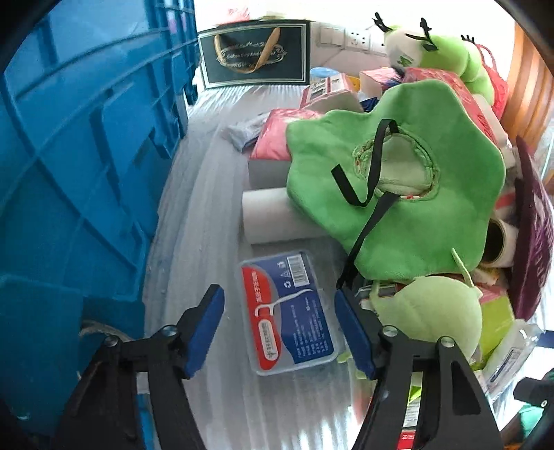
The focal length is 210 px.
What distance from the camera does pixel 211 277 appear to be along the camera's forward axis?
174mm

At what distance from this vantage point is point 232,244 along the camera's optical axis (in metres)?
0.190

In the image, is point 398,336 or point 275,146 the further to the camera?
point 275,146

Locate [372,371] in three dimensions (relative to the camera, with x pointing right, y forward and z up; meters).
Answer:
(0.035, 0.060, -0.051)

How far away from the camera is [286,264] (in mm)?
149

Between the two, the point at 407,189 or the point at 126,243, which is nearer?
the point at 126,243

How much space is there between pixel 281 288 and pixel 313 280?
2.2 centimetres

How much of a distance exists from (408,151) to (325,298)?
0.505ft

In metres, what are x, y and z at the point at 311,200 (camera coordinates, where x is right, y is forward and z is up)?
(0.024, 0.143, 0.023)

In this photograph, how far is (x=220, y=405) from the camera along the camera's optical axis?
0.380 feet

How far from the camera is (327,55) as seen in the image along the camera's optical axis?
0.458 m

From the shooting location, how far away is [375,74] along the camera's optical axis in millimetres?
251

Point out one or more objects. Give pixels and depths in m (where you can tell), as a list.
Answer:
- blue crate [79,156]
- white striped cloth [208,173]: 0.246 m
- clear floss-pick box [288,312]

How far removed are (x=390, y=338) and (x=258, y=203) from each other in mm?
130

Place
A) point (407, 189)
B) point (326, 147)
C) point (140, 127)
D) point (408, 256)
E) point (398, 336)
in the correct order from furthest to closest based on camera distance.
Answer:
point (326, 147) → point (407, 189) → point (408, 256) → point (140, 127) → point (398, 336)

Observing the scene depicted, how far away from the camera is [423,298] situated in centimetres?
9.4

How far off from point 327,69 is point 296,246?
41.3 centimetres

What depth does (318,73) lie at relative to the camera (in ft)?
1.135
